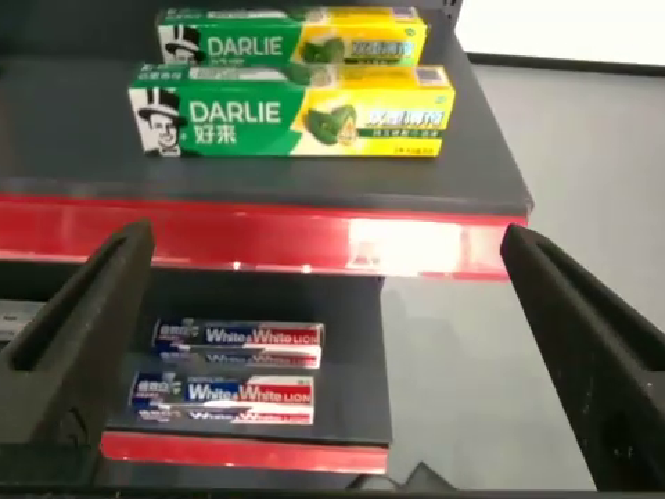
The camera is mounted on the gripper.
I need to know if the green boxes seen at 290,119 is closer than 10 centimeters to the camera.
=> no
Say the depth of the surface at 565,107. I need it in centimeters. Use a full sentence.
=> Relative to the camera, the surface at 565,107 sits at a depth of 183.4 centimeters.
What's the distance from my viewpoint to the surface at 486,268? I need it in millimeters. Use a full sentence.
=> The camera sees the surface at 486,268 at a depth of 279 millimeters.
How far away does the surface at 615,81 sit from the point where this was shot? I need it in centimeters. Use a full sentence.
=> The surface at 615,81 has a depth from the camera of 196.8 centimeters.
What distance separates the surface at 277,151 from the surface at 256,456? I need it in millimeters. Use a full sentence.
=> In the real scene, the surface at 277,151 and the surface at 256,456 are separated by 444 millimeters, point to point.
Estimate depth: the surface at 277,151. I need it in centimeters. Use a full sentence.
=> Along the camera's viewing axis, the surface at 277,151 is 28.2 centimeters out.
